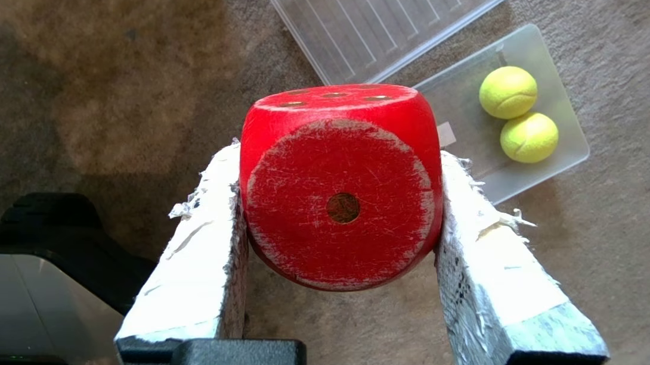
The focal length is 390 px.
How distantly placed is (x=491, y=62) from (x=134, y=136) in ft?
1.630

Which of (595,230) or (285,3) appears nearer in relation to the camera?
(285,3)

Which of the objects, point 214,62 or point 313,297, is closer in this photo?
point 214,62

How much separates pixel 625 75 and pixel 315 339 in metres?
0.577

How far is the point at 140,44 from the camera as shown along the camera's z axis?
0.505 metres

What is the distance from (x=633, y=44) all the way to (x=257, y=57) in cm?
50.6

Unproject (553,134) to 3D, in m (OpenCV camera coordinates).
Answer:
(0.280, -0.059, 0.486)

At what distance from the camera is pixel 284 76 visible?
0.520m

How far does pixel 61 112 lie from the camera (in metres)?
0.517

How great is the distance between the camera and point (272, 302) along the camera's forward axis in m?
0.578

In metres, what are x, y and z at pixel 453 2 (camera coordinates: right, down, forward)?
(0.166, -0.234, 0.506)

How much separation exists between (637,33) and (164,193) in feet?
2.247

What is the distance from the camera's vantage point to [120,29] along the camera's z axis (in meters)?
0.501

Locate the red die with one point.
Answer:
(339,184)

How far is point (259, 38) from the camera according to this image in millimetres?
510

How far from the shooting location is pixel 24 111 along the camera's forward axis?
1.688 feet

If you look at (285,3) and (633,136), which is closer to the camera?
(285,3)

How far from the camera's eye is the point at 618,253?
0.590m
